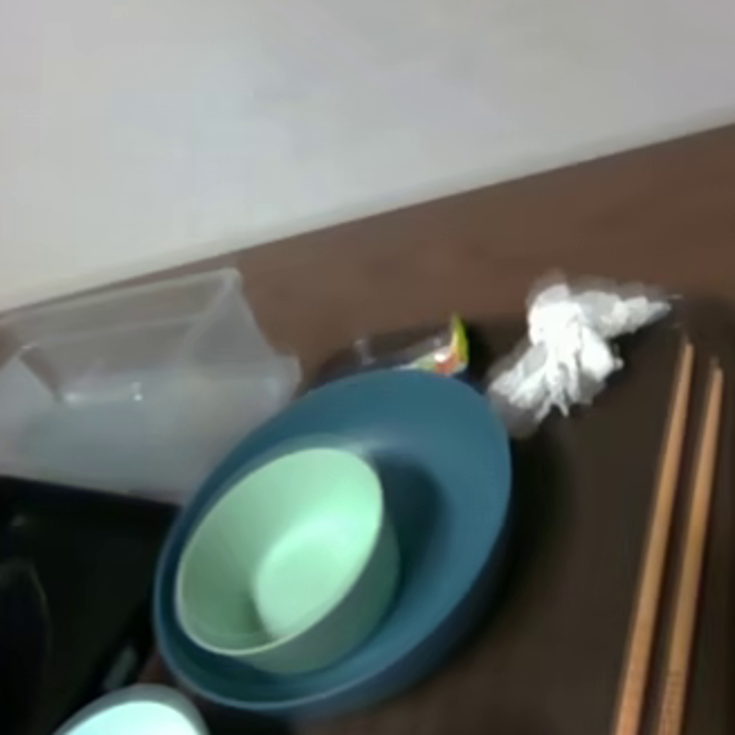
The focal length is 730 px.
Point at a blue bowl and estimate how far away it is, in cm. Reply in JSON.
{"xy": [410, 419], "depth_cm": 42.3}
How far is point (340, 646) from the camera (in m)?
0.34
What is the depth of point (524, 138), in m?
0.63
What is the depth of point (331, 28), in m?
0.61
